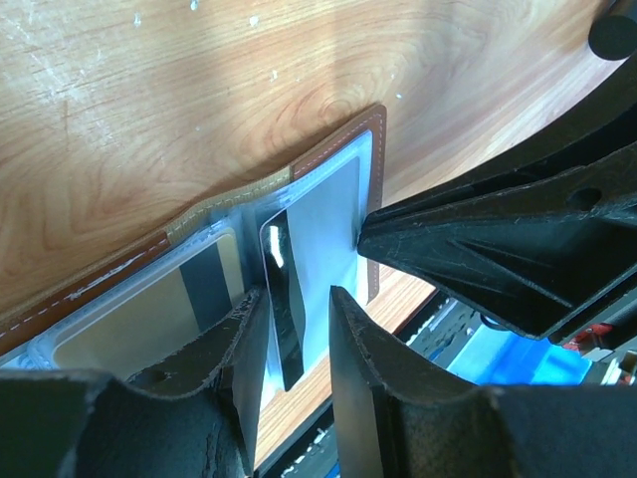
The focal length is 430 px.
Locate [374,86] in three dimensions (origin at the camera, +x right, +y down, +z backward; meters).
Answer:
(0.021, -0.057, -0.161)

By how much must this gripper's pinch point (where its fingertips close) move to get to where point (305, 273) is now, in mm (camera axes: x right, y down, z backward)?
(2, -6, -13)

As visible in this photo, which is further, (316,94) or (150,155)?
(316,94)

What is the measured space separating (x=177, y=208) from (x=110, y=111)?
3.2 cm

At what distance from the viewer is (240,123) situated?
12.1 centimetres

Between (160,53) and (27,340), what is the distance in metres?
0.07

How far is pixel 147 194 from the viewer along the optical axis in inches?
4.22

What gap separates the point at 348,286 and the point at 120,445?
0.530 ft

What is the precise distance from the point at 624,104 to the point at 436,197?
64mm

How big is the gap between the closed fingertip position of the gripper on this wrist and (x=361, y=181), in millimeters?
52

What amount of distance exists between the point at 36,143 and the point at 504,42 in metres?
0.23

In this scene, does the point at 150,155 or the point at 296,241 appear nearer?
the point at 150,155

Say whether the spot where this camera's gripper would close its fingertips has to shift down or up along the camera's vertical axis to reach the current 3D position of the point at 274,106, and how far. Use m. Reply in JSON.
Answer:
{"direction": "up", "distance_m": 0.058}

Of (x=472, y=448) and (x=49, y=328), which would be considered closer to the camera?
(x=472, y=448)

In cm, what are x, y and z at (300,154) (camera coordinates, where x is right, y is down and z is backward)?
(-0.6, -2.8, -14.5)

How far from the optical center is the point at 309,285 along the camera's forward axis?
16.6cm

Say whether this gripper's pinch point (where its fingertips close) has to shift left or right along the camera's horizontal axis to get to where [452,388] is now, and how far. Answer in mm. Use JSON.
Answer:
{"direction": "right", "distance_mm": 28}

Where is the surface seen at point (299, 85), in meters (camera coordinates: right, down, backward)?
(-0.006, -0.047, -0.131)

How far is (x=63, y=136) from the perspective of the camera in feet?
0.28

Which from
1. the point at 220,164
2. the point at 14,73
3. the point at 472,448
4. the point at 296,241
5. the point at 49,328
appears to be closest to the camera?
the point at 472,448

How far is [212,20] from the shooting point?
102 mm

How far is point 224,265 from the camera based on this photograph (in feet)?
0.43

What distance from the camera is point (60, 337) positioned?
0.10 m

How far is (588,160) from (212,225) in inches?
5.00

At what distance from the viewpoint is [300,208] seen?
0.15 metres

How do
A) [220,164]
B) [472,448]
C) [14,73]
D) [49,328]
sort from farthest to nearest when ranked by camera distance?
[220,164] > [49,328] > [14,73] > [472,448]

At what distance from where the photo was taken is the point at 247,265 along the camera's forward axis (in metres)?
0.14
